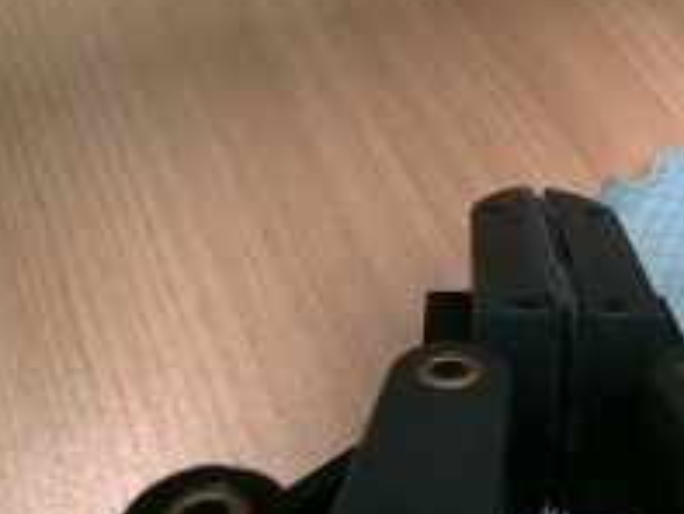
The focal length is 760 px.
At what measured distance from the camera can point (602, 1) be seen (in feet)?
0.467

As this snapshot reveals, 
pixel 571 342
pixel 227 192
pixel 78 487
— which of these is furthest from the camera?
pixel 227 192

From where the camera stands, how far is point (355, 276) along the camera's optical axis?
0.389ft

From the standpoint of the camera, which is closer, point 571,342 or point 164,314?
point 571,342

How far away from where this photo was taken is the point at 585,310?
0.077m

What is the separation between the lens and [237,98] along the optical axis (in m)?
0.138

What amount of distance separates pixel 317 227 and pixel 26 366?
46 mm

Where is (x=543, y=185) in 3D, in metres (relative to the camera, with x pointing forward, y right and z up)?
(0.123, 0.034, 0.012)

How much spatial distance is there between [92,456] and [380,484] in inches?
2.46

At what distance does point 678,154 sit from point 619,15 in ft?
0.113

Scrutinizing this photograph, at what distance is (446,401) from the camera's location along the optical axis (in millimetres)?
69

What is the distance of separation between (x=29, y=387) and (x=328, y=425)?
4.3 centimetres

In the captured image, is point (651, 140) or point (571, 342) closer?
point (571, 342)

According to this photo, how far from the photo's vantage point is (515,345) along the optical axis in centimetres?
7.9

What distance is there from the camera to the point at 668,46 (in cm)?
13.5

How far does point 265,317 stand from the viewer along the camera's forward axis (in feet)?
0.383

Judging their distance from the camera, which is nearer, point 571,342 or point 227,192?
point 571,342

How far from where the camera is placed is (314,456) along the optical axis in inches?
4.16

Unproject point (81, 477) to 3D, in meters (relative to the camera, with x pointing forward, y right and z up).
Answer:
(0.108, -0.034, -0.029)

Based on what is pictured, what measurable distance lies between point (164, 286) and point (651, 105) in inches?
3.48

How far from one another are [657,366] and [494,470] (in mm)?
23

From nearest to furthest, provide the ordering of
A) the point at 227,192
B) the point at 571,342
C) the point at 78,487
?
the point at 571,342
the point at 78,487
the point at 227,192

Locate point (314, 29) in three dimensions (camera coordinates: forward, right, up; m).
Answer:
(0.144, -0.005, 0.043)
